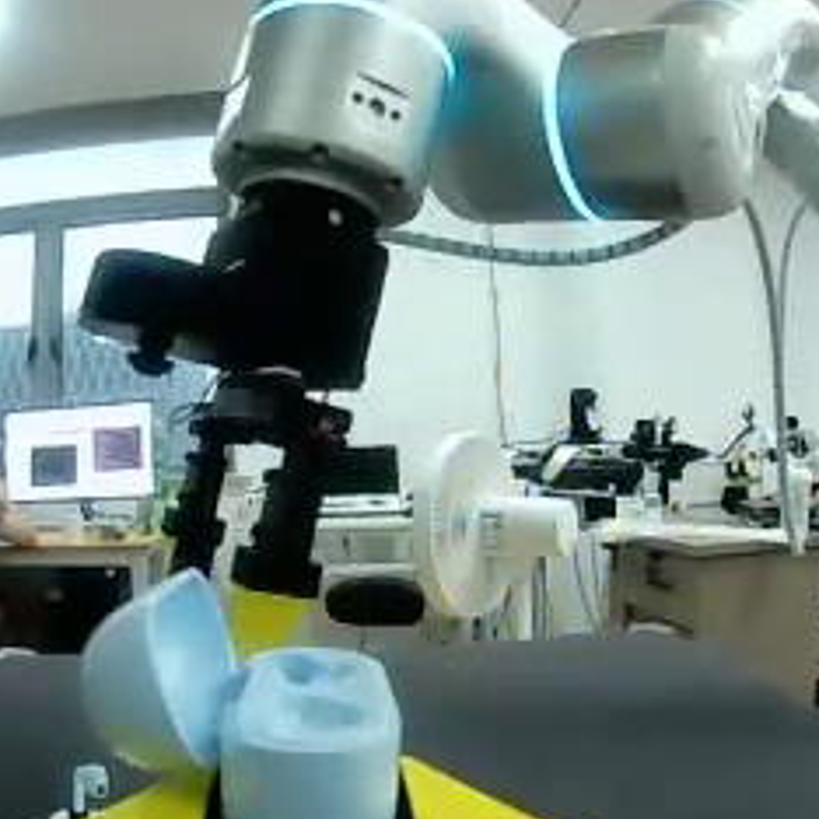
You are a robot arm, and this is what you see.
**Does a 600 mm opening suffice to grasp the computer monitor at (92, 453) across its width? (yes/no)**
Yes.

